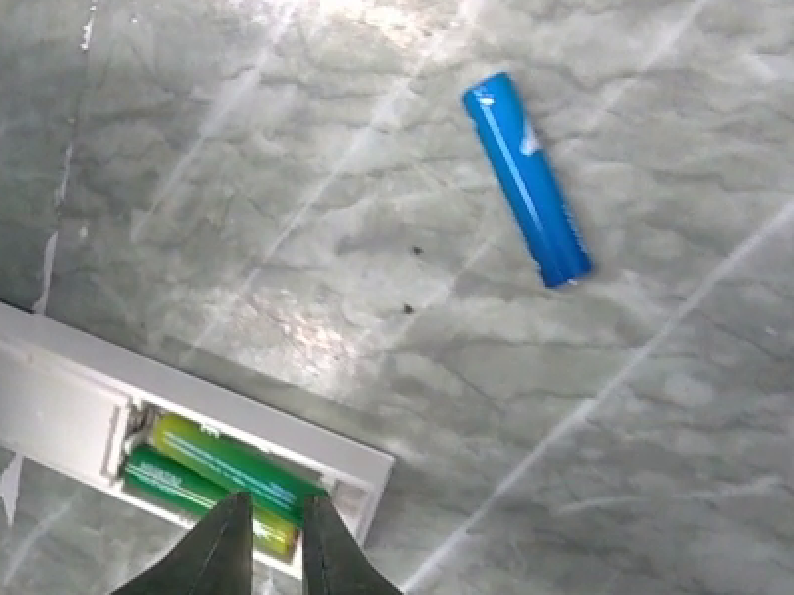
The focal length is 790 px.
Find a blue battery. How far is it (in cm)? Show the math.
Position in the image: (494, 106)
Endpoints: (483, 82), (573, 280)
Size in the image = sqrt((573 - 483)**2 + (280 - 82)**2) = 217 px
True size ~ 4.2 cm
Depth = focal length * true size / size in the image = 790 * 4.2 / 217 = 15.3 cm
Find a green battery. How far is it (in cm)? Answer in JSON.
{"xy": [154, 474], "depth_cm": 18.4}
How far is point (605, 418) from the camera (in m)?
0.17
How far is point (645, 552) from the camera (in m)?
0.18
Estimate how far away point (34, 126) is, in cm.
19.1
